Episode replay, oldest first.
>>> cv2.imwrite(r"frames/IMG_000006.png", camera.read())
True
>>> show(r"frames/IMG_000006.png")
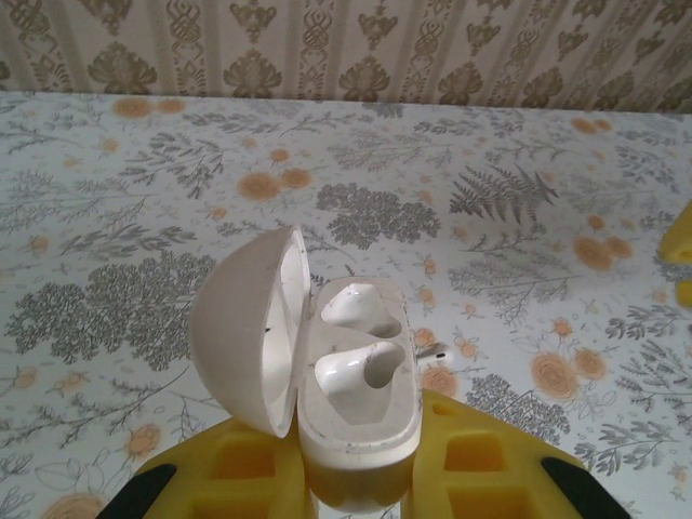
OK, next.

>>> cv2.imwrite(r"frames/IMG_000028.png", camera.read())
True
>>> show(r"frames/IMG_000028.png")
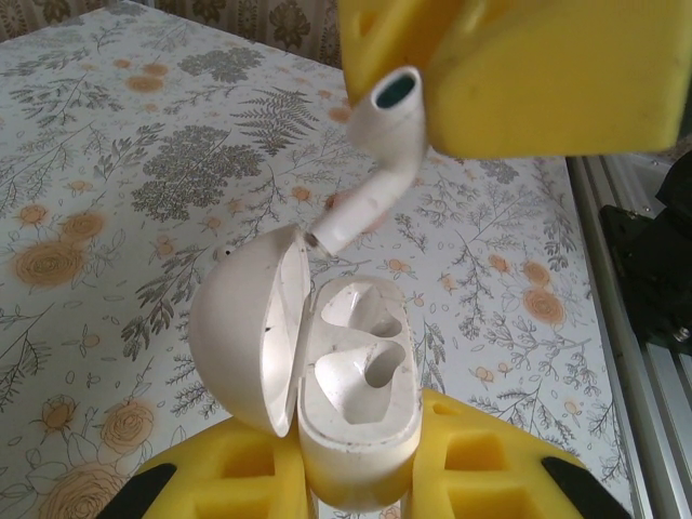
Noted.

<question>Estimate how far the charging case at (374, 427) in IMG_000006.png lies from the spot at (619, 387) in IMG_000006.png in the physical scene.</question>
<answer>39.1 cm</answer>
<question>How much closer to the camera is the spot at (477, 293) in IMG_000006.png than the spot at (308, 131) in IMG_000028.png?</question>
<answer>9.7 cm</answer>
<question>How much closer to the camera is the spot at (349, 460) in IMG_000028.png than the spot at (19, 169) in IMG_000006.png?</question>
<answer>32.8 cm</answer>
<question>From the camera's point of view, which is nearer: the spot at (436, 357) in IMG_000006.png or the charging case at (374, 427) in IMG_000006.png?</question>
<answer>the charging case at (374, 427) in IMG_000006.png</answer>
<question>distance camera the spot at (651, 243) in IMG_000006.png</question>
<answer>49.1 cm</answer>
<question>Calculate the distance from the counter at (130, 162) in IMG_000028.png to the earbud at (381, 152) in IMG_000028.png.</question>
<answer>39.6 cm</answer>
